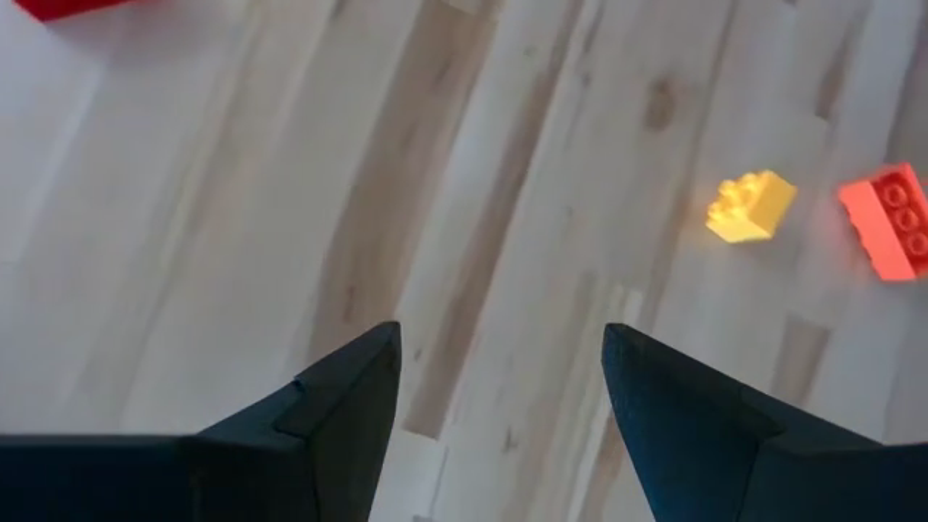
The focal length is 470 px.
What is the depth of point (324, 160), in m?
0.248
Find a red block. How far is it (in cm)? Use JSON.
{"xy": [885, 200], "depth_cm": 27.4}
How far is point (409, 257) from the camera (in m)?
0.252
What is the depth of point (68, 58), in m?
0.231
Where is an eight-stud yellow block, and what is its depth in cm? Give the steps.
Position in the image: (751, 203)
Opposite edges: (729, 241), (768, 171)
Apparent size = sqrt((768 - 729)**2 + (241 - 171)**2) = 80 px
Actual size ~ 4.3 cm
Depth = focal length * actual size / apparent size = 470 * 4.3 / 80 = 25.3 cm
